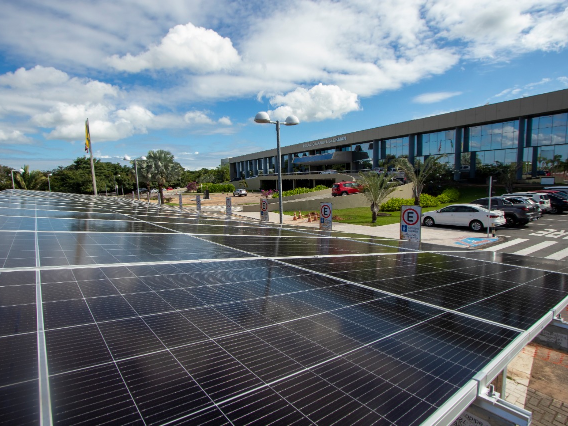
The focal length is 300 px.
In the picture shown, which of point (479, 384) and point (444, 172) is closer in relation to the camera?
point (479, 384)

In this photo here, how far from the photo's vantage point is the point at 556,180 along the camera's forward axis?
42.3m

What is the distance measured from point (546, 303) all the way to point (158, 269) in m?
6.97

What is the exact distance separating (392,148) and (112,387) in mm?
65920

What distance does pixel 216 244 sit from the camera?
930cm

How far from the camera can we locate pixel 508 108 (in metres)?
44.2

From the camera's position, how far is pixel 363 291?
547 centimetres

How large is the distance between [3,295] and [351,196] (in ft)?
118

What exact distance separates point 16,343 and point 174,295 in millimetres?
1897

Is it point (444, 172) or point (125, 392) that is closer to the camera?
point (125, 392)

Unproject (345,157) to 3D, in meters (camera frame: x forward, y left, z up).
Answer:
(71.11, -14.31, 13.00)

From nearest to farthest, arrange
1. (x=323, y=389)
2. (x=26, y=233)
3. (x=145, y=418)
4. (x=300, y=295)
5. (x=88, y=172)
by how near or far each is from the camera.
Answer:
(x=145, y=418)
(x=323, y=389)
(x=300, y=295)
(x=26, y=233)
(x=88, y=172)

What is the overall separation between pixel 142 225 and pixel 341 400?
462 inches

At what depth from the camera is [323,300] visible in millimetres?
4834

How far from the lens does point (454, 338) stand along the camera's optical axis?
3862mm

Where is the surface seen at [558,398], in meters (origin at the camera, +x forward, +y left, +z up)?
(5.80, -5.08, -3.45)

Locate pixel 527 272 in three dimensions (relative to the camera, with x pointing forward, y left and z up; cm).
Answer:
(775, -605, -149)

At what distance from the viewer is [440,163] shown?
48.9m

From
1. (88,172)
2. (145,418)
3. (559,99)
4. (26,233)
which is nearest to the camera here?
(145,418)

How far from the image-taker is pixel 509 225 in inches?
889

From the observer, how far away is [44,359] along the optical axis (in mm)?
2675

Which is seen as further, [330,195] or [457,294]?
[330,195]

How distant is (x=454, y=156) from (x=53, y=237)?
189ft
